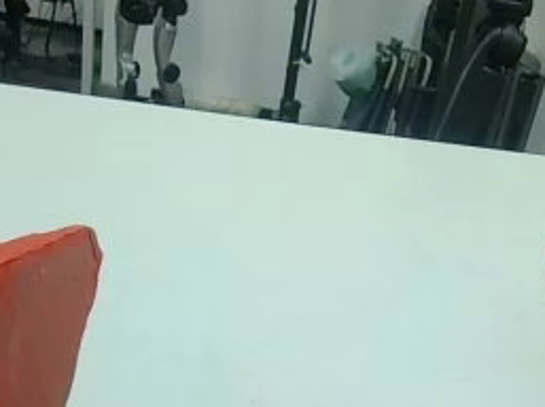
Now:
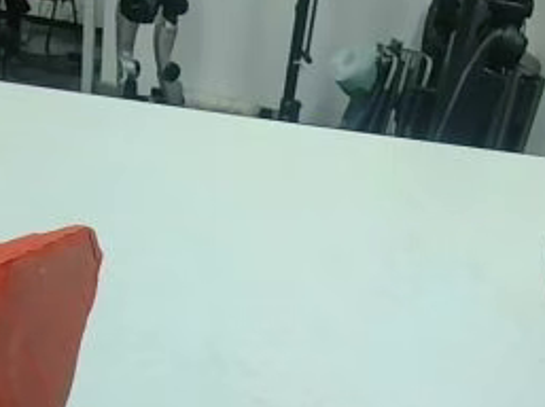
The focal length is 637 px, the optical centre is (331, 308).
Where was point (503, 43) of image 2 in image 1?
[503, 42]
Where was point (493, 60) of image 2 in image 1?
[492, 59]
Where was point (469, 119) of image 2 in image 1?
[469, 118]
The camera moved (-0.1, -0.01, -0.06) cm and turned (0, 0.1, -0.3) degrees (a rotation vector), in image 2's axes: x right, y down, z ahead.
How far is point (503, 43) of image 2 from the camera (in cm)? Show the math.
Match in image 1: (503, 42)
Lens distortion: small
Corrected for the turn = (503, 42) rotated by (0, -0.1, 0.3) degrees = (503, 43)
Shift in x = 503 - 503 = 0 px, too small to triangulate
Depth by eye: about 127.0 cm
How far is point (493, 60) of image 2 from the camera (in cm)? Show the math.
Match in image 1: (492, 59)
Lens distortion: small
Corrected for the turn = (492, 59) rotated by (0, -0.1, 0.3) degrees = (492, 60)
Shift in x = 492 - 493 = -1 px, too small to triangulate
Depth by eye: about 128.5 cm
